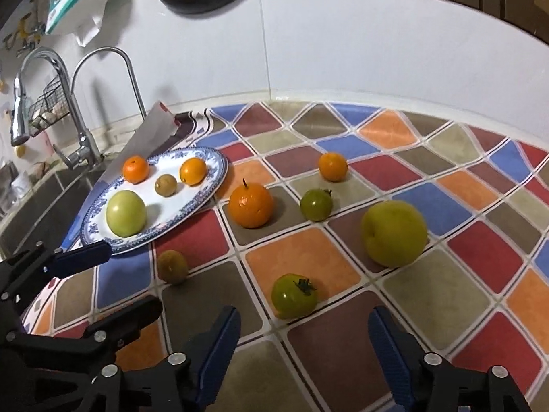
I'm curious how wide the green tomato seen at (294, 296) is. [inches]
Approximately 1.1 in.
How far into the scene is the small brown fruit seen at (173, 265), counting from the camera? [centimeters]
The camera is 16.9 cm from the small brown fruit seen at (173, 265).
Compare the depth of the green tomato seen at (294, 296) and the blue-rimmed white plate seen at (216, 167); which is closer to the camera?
It's the green tomato.
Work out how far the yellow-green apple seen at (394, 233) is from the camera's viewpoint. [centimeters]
Its depth is about 15.5 cm.
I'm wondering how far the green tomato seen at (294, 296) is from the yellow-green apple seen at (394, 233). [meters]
Close to 0.076 m.
